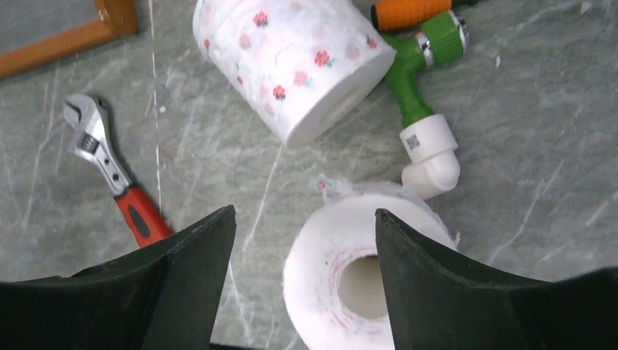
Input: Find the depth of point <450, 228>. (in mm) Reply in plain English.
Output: It's 286 mm away.
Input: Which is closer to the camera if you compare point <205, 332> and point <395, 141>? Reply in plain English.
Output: Looks like point <205, 332>.
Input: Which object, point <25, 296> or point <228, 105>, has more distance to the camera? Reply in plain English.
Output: Farther: point <228, 105>
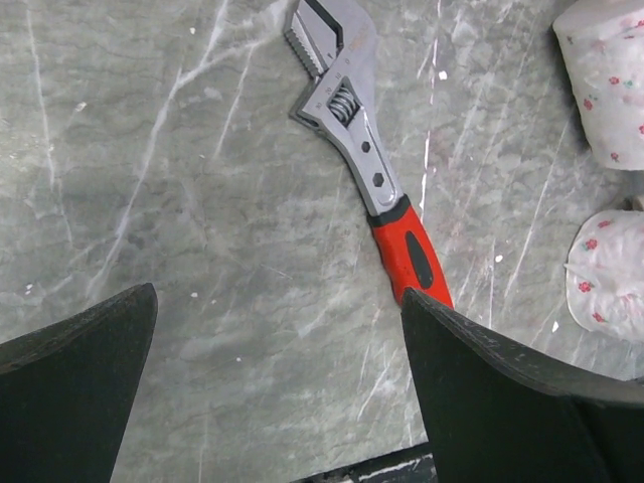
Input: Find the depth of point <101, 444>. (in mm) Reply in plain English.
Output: It's 105 mm away.
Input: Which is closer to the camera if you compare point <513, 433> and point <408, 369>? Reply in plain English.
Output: Looks like point <513, 433>.
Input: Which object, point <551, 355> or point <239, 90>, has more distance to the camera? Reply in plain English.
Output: Farther: point <551, 355>
